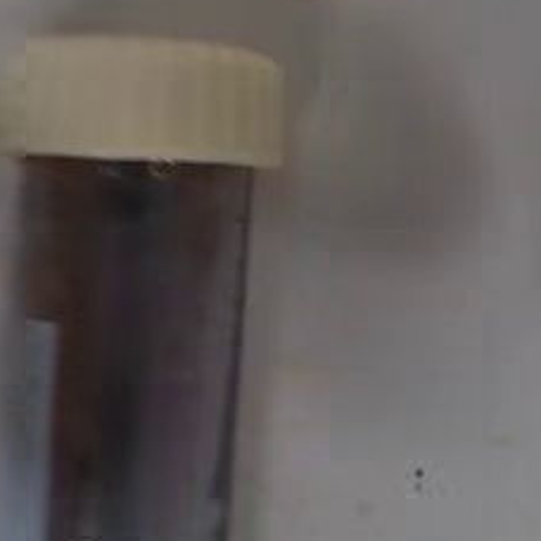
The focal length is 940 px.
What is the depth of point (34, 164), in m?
0.106
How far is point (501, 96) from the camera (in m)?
0.117
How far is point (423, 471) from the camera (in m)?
0.116
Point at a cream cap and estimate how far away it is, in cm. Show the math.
Location: (134, 100)
Edge pixels: (131, 159), (137, 36)
Size in pixels = sqrt((137 - 131)**2 + (159 - 36)**2) = 123 px
True size ~ 1.3 cm
Depth = focal length * true size / size in pixels = 940 * 1.3 / 123 = 9.9 cm
